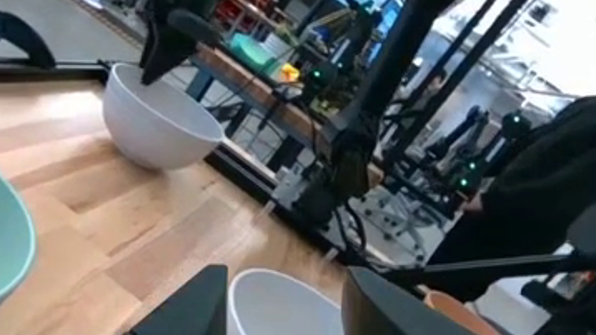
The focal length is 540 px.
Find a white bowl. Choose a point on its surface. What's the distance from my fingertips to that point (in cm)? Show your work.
Where the fingertips would meet: at (295, 294), depth ≈ 11.0 cm
White bowl: at (165, 130), depth ≈ 57.4 cm
Ahead = object depth − fingertip depth = 57.4 − 11.0 = 46.4 cm
Right of the fingertips ≈ -9.5 cm
Down from the fingertips ≈ -9.2 cm
Straight-line distance = √(ahead² + right² + down²) = √(46.4² + (-9.5)² + (-9.2)²) = 48.2 cm
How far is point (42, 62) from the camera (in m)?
0.634
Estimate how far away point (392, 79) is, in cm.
69.3
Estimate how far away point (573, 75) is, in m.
3.964
